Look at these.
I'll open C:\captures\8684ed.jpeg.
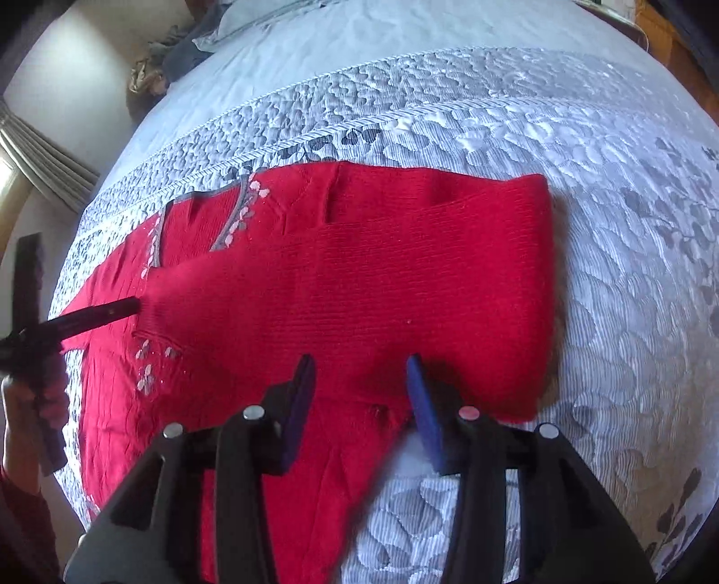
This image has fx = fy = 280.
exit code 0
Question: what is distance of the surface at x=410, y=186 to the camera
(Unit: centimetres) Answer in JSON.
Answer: {"estimate_cm": 17.5}

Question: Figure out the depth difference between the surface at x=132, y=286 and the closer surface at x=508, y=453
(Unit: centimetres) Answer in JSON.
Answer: {"estimate_cm": 19.6}

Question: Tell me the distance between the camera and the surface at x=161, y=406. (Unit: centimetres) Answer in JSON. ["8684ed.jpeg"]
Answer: {"estimate_cm": 18.0}

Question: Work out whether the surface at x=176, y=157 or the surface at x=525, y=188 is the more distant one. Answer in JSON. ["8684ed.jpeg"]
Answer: {"estimate": "surface at x=176, y=157"}

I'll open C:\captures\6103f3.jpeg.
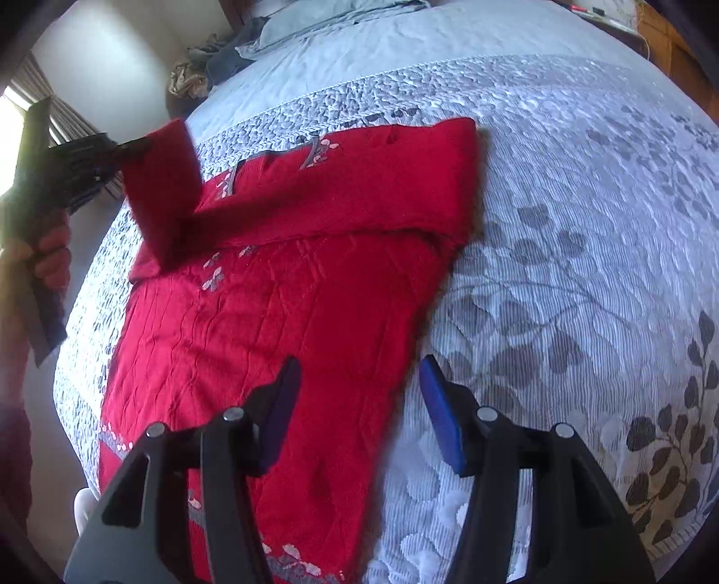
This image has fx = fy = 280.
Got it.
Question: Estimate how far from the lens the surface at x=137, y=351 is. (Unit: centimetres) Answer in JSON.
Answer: {"estimate_cm": 26.6}

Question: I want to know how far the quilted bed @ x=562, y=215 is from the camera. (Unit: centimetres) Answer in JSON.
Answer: {"estimate_cm": 15.4}

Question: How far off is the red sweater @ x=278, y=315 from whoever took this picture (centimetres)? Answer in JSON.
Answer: {"estimate_cm": 21.4}

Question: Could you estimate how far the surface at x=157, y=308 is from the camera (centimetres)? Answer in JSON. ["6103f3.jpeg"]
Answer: {"estimate_cm": 28.6}

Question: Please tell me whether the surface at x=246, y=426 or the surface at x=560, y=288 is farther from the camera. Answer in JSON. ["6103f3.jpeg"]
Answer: {"estimate": "surface at x=560, y=288"}

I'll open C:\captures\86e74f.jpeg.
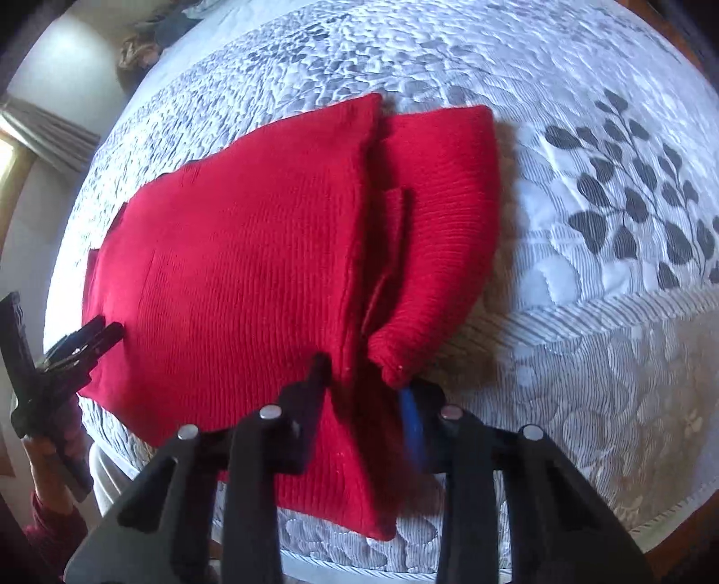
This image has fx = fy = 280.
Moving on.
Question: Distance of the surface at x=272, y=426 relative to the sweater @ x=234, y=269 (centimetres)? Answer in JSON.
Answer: {"estimate_cm": 9.7}

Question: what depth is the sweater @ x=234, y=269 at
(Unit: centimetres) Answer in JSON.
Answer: {"estimate_cm": 14.1}

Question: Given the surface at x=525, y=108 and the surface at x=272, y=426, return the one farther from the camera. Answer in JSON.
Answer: {"estimate": "surface at x=525, y=108"}

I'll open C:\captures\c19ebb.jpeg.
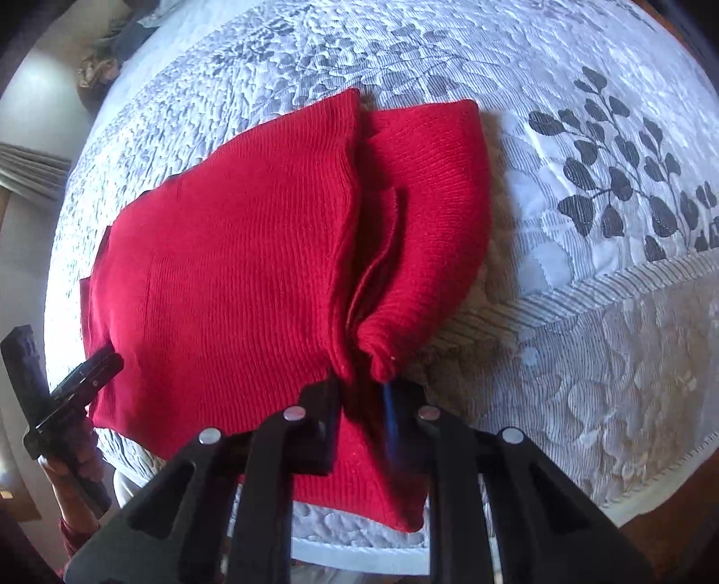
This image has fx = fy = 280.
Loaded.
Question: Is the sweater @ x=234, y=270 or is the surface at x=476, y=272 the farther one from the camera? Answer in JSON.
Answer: {"estimate": "sweater @ x=234, y=270"}

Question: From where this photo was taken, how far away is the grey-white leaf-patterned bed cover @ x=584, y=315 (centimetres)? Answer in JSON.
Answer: {"estimate_cm": 10.8}

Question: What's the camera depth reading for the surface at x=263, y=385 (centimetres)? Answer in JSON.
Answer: {"estimate_cm": 13.8}

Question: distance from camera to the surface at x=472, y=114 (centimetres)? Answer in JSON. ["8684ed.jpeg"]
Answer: {"estimate_cm": 18.8}

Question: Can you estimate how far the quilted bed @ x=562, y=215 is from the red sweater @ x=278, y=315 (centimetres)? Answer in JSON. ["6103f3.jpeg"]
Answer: {"estimate_cm": 23.2}

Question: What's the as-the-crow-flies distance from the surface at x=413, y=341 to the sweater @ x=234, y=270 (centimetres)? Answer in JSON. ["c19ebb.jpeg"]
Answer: {"estimate_cm": 11.8}

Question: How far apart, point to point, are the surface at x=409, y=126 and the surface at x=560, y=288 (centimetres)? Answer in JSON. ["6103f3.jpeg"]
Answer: {"estimate_cm": 24.4}

